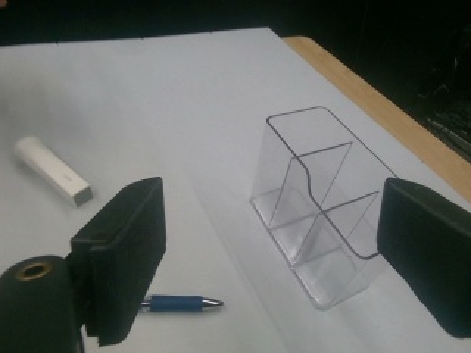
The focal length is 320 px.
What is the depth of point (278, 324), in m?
0.24
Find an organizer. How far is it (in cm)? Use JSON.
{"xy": [323, 175], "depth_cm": 27.9}
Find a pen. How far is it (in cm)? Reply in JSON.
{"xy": [158, 303], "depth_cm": 23.3}
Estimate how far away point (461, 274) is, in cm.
6.8
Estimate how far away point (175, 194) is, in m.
0.32
